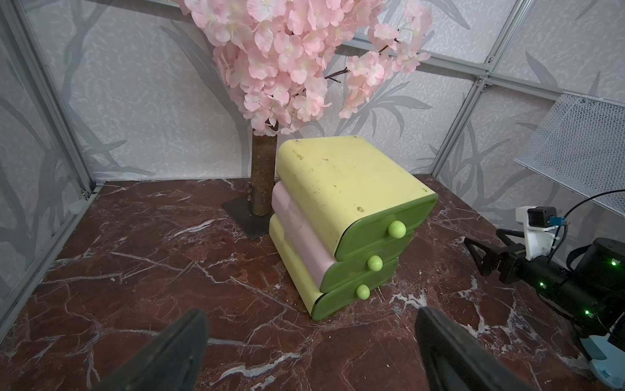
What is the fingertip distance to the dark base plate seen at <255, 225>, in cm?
44.9

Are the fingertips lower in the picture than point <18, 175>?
yes

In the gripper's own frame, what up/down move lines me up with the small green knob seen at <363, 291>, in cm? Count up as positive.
-22.7

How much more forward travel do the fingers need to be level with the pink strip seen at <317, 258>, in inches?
7.3

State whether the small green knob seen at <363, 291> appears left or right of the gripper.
right

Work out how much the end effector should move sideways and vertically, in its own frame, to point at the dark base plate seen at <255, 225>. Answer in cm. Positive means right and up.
(-13.4, -21.1)

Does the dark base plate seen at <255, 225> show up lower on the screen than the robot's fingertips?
no

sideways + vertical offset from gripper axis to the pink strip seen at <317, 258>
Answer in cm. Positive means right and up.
(1.0, -13.5)

